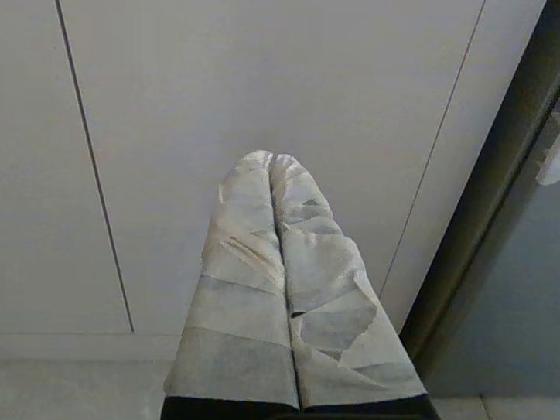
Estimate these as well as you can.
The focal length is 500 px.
The estimated depth of the surface at (x=57, y=262) from the camera is 784 mm.
The estimated depth of the tiled floor near (x=39, y=394) from the camera is 965 mm.
The estimated depth of the surface at (x=419, y=25) from the camera is 546 mm.
The estimated depth of the pale cabinet doors near (x=232, y=69) from the camera is 560 mm.
The estimated depth of the surface at (x=552, y=39) from the camera is 581 mm.
